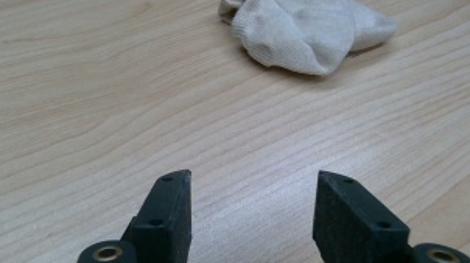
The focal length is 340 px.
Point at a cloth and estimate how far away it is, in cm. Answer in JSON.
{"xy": [299, 28], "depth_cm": 19.3}
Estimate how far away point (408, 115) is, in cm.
18.2
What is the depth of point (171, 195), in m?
0.086
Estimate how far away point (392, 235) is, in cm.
7.0
